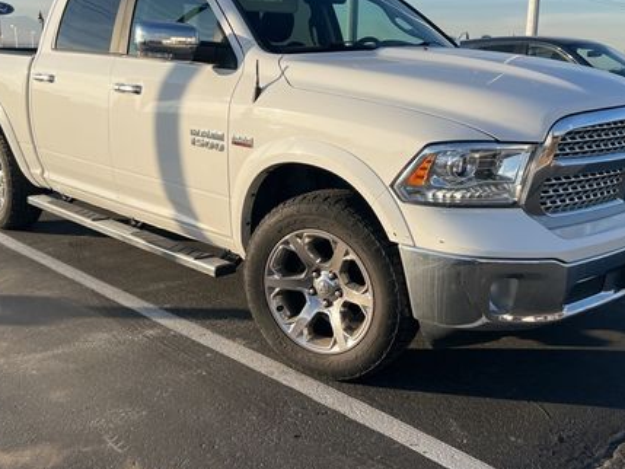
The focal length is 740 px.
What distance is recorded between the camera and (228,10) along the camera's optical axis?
3940mm

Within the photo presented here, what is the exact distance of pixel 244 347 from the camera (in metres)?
3.97

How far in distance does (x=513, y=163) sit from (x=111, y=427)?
1.99 m

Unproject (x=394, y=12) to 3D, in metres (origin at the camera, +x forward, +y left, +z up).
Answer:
(4.85, -0.54, 1.47)

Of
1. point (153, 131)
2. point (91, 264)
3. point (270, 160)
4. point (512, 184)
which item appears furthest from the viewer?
point (91, 264)

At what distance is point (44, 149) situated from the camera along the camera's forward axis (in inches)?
211

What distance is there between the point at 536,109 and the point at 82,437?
2.29 metres

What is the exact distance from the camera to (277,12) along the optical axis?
414 cm

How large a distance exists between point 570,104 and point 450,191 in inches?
26.5

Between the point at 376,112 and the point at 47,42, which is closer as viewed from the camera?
the point at 376,112

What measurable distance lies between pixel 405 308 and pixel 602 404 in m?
1.06

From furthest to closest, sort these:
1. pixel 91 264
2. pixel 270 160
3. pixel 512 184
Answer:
pixel 91 264 > pixel 270 160 > pixel 512 184

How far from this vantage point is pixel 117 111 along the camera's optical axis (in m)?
4.50

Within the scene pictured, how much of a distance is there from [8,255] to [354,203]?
333cm

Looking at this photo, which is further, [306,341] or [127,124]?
[127,124]

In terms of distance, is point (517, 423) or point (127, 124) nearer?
point (517, 423)

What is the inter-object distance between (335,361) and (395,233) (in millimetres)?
766

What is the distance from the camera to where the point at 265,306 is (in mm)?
3685

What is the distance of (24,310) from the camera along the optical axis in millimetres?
4461

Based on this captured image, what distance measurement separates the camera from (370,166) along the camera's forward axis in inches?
123

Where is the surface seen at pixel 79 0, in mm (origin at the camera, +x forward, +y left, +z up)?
(5201, 1640, 1646)

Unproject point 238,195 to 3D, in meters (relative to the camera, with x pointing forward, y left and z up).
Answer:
(3.79, 0.38, 0.20)

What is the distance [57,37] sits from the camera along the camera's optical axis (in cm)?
532
